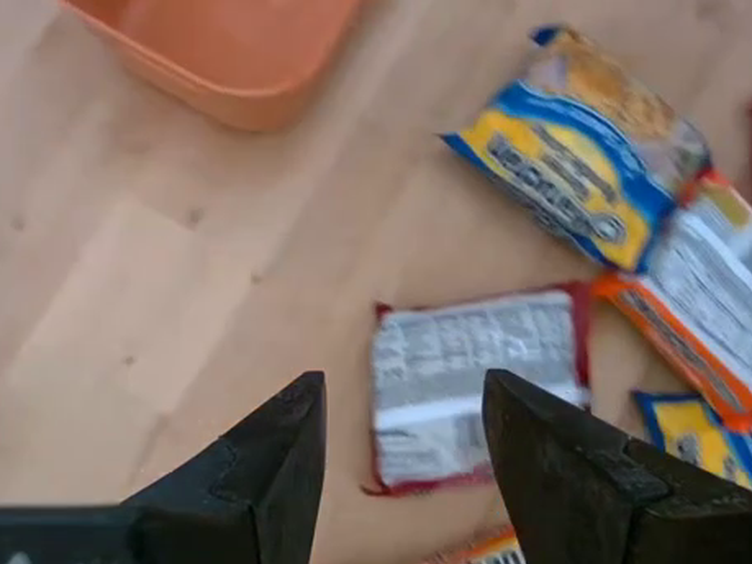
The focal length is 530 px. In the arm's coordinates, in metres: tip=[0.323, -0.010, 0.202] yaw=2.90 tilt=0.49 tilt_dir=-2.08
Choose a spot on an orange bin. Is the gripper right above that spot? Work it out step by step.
Orange bin: pixel (236, 54)
Going straight down, the gripper lands at: (330, 375)
Error right in the image ≈ -0.058 m
Error up in the image ≈ 0.194 m
Image right, in the arm's axes = (cos(yaw), sin(yaw)) = (cos(2.90), sin(2.90)) = (-0.971, 0.239)
Image up, in the arm's axes = (-sin(yaw), cos(yaw)) = (-0.239, -0.971)
Move = error right × image right + error up × image up = -0.058 × (-0.971, 0.239) + 0.194 × (-0.239, -0.971) = (0.010, -0.202) m
New position = tip + move = (0.323, -0.010) + (0.010, -0.202) = (0.333, -0.212) m
Distance to move = √(0.010² + (-0.202)²) = 0.202 m
Lined up (within 0.02 m)? 0.202 ≥ 0.02, so no
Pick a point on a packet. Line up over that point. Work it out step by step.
Packet: pixel (590, 150)
Going straight down, the gripper lands at: (330, 375)
Error right in the image ≈ 0.147 m
Error up in the image ≈ 0.129 m
Image right, in the arm's axes = (cos(yaw), sin(yaw)) = (cos(2.90), sin(2.90)) = (-0.971, 0.239)
Image up, in the arm's axes = (-sin(yaw), cos(yaw)) = (-0.239, -0.971)
Move = error right × image right + error up × image up = 0.147 × (-0.971, 0.239) + 0.129 × (-0.239, -0.971) = (-0.174, -0.090) m
New position = tip + move = (0.323, -0.010) + (-0.174, -0.090) = (0.149, -0.100) m
Distance to move = √((-0.174)² + (-0.090)²) = 0.196 m
Lined up already (within 0.02 m)? 0.196 ≥ 0.02, so no
